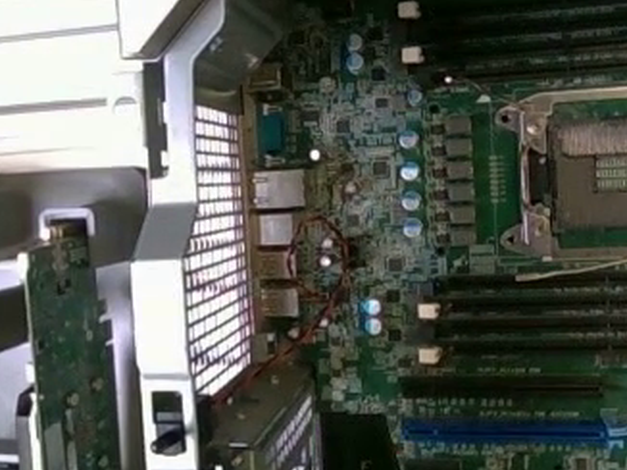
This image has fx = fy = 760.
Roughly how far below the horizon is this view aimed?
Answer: ~77°.
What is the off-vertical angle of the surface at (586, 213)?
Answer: ~89°.
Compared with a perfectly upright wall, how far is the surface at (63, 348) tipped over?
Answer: ~0°.
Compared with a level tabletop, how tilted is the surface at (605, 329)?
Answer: ~3°.
